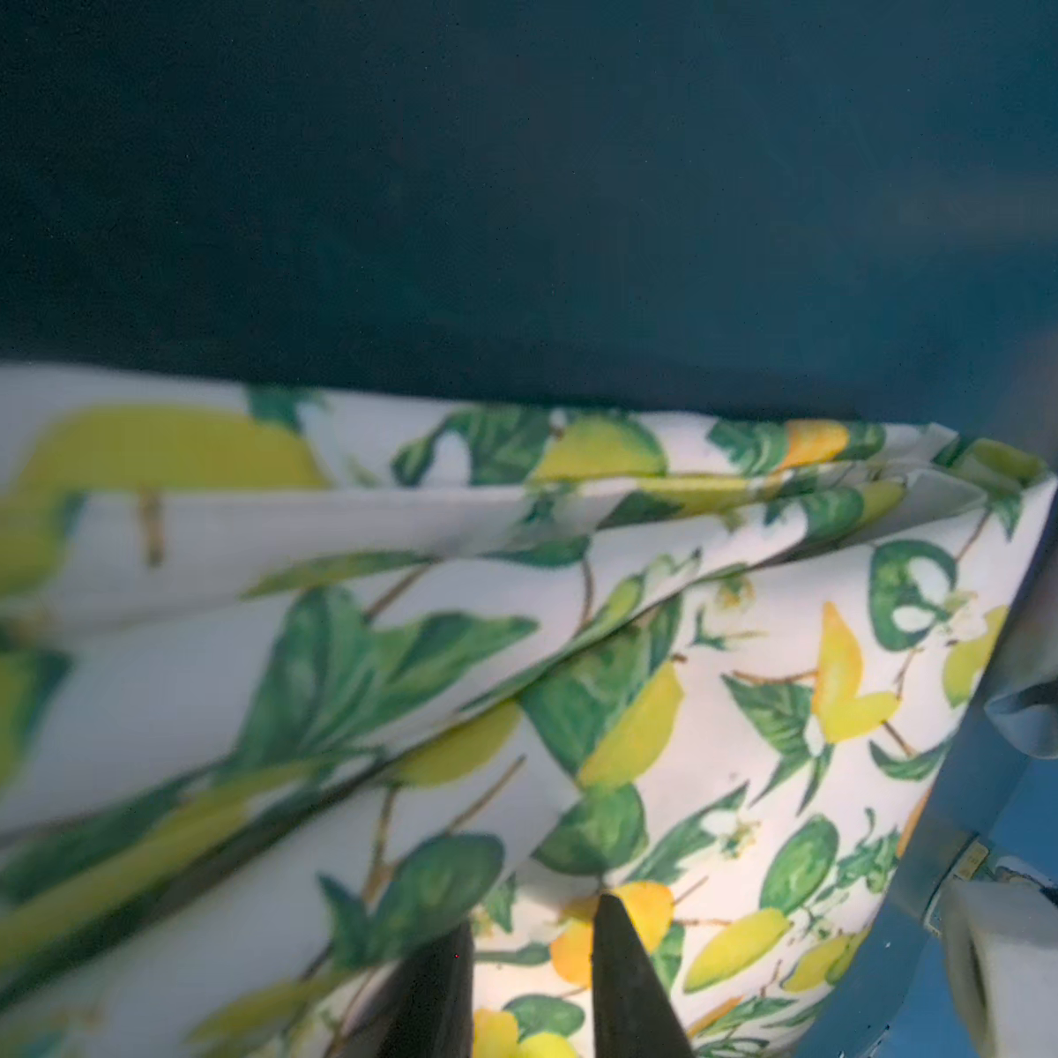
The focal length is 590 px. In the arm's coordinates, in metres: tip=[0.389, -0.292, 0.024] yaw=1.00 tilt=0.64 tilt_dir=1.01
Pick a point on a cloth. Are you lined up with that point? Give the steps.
Cloth: at (0, 806)
Where the gripper would land if lowered vertically: (536, 882)
Gap right in the image ≈ -0.053 m
Gap up in the image ≈ 0.046 m
Image right, in the arm's axes = (cos(yaw), sin(yaw)) = (cos(1.00), sin(1.00)) = (0.540, 0.841)
Image up, in the arm's axes = (-sin(yaw), cos(yaw)) = (-0.841, 0.540)
Move = gap right × image right + gap up × image up = -0.053 × (0.540, 0.841) + 0.046 × (-0.841, 0.540) = (-0.067, -0.020) m
Target = tip + move = (0.389, -0.292) + (-0.067, -0.020) = (0.322, -0.312) m
Length of the move = √((-0.067)² + (-0.020)²) = 0.070 m
Lined up (within 0.02 m)? 0.070 ≥ 0.02, so no
